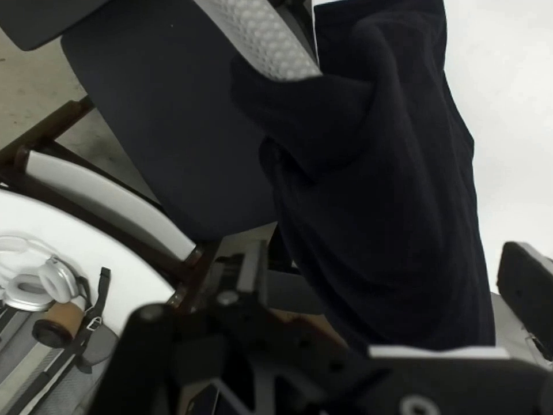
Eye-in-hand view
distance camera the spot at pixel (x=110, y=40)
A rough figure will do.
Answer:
About 0.73m.
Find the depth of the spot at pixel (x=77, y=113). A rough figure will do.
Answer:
Roughly 1.14m from the viewpoint.
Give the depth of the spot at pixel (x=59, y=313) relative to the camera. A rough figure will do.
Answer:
Approximately 0.88m.
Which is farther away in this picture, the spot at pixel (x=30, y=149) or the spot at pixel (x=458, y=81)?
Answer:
the spot at pixel (x=30, y=149)
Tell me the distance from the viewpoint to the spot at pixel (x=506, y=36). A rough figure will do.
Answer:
Looks like 0.43m.
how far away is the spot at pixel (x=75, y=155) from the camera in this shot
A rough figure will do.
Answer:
The depth is 0.99m.
